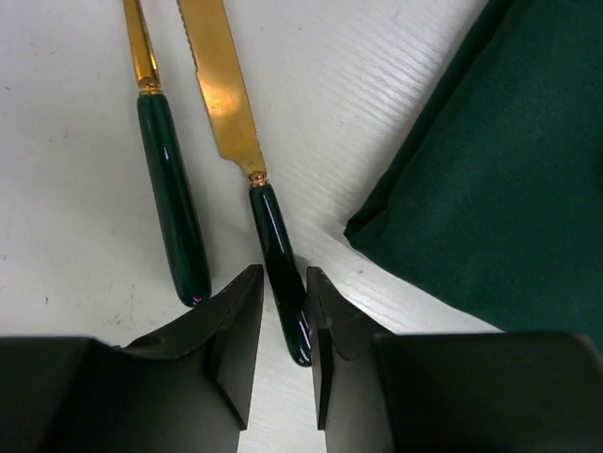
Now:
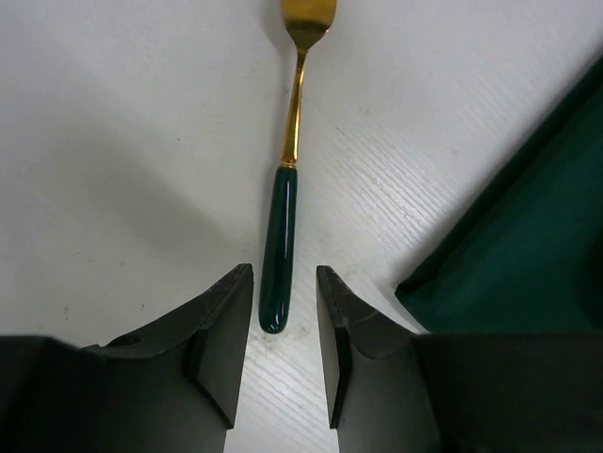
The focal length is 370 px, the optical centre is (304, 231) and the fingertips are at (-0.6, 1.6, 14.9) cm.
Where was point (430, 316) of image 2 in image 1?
[383, 255]
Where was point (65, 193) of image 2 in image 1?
out of view
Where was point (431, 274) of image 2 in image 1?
[382, 202]
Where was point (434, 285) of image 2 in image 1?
[385, 217]
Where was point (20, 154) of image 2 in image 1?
out of view
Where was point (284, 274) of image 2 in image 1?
[189, 227]
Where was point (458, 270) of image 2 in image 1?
[415, 190]
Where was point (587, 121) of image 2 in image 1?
out of view
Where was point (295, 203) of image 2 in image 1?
[176, 142]
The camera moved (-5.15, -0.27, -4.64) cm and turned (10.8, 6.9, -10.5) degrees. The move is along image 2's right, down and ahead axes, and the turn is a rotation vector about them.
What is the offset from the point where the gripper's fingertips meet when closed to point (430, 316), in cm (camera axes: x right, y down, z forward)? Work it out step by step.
In image 1: (383, 255)
Lens distortion: small
Without the rotation = (383, 255) rotated by (-10.8, -6.9, 10.5) degrees = (327, 336)
Parallax in x = 327 - 430 = -103 px
Pixels from centre = 327 - 304 = 23 px
Depth = (focal length * move right - pixels from centre * move ahead) / parallax = (370 * (-5.15) - 23 * (-4.64)) / (-103) = (-1905.5 - (-106.72)) / (-103) = -1798.78 / (-103) = 17.5 cm
Right of the camera = (x - centre x) * depth / focal length = (430 - 304) * 17.5 / 370 = 6.0 cm
Down from the camera = (y - centre y) * depth / focal length = (316 - 231) * 17.5 / 370 = 4.0 cm
Offset = (right, down, depth) - fingertips = (6.0, 4.0, 17.5) - (-0.6, 1.6, 14.9) = (6.6, 2.4, 2.6) cm
Would closing now pinch that exact spot? no
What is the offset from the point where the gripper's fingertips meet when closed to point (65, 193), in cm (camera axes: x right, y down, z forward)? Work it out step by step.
In image 1: out of view, so can't triangulate
Depth by eye ≈ 16.5 cm
Right of the camera = (x - centre x) * depth / focal length = (65 - 304) * 16.5 / 370 = -10.7 cm
Down from the camera = (y - centre y) * depth / focal length = (193 - 231) * 16.5 / 370 = -1.7 cm
Offset = (right, down, depth) - fingertips = (-10.7, -1.7, 16.5) - (-0.6, 1.6, 14.9) = (-10.1, -3.3, 1.6) cm
Would closing now pinch that exact spot? no
